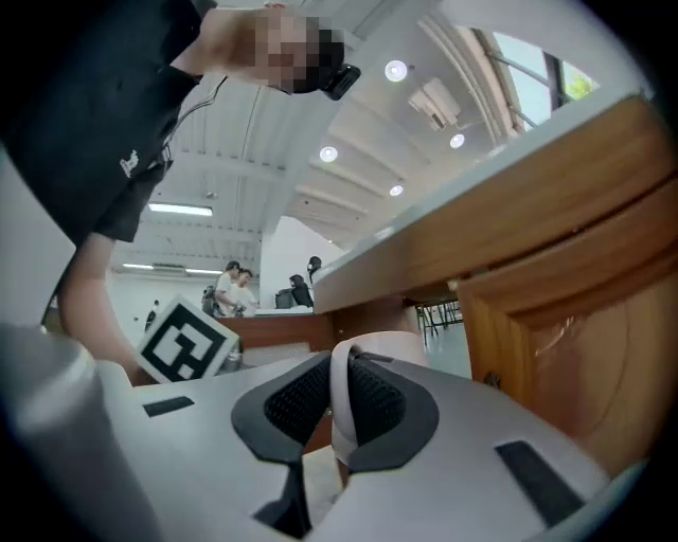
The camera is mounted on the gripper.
depth reading for point column 271, row 133 (feet): 5
Euclidean point column 248, row 180–point column 289, row 227 (feet): 7
point column 272, row 182 depth value (feet): 7
lens-to-point column 289, row 227 distance (feet): 14
point column 262, row 178 vs point column 238, row 149 nearer: point column 238, row 149
camera range to point column 337, row 202 (feet): 23
point column 248, row 180 distance to camera (feet): 7
